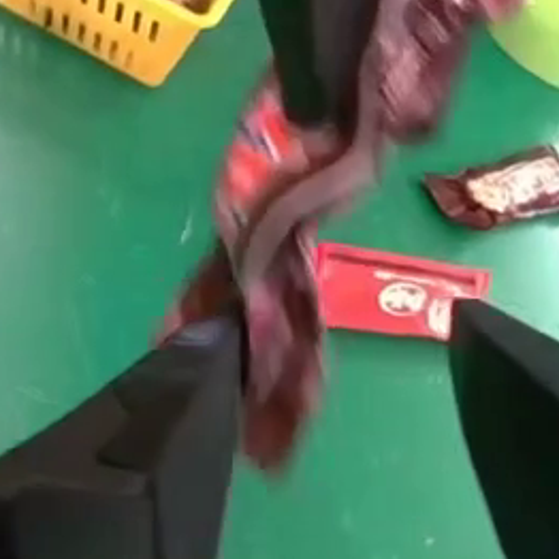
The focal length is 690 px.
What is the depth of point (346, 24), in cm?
10.3
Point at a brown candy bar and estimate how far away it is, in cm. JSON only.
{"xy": [517, 188], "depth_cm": 32.4}
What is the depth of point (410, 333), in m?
0.27
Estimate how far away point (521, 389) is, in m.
0.08
